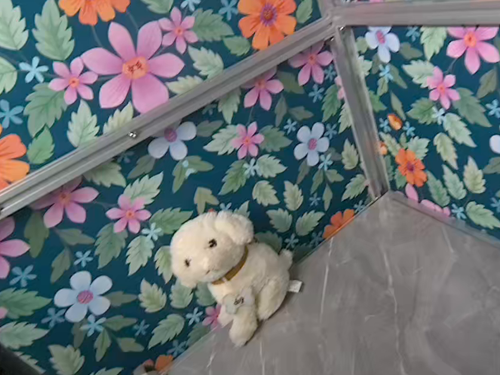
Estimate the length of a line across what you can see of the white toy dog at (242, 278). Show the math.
True size ≈ 22.5 cm
Edge pixels: (186, 222), (275, 311)
Size in pixels = √((275 − 186)² + (311 − 222)²) = 126 px
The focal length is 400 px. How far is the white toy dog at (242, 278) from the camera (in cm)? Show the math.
Distance from the camera = focal length × true size / size in pixels = 400 × 22.5 / 126 = 71.4 cm
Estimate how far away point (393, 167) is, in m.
0.906
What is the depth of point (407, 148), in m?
0.829
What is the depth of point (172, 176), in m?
0.718
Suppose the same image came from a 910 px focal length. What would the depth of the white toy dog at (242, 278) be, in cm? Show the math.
Distance from the camera = focal length × true size / size in pixels = 910 × 22.5 / 126 = 162.5 cm
